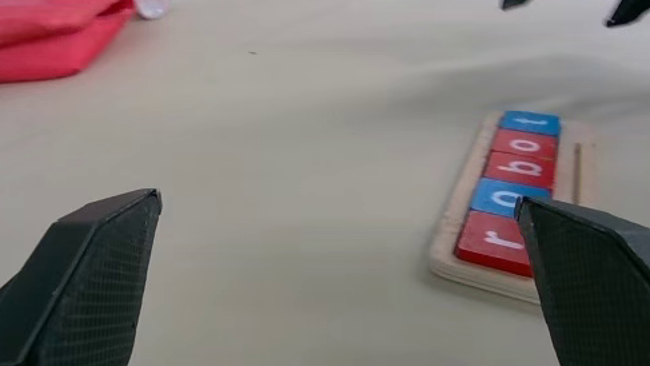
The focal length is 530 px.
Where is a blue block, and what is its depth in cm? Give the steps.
Position in the image: (517, 120)
Edges: (502, 117), (560, 126)
Size in the image = √((560 − 502)² + (126 − 117)²) = 59 px
Actual size ≈ 3.2 cm
Depth = focal length × actual size / size in the image = 530 × 3.2 / 59 = 28.7 cm
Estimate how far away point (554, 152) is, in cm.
27.2
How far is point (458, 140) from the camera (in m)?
0.314
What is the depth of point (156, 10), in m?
0.563
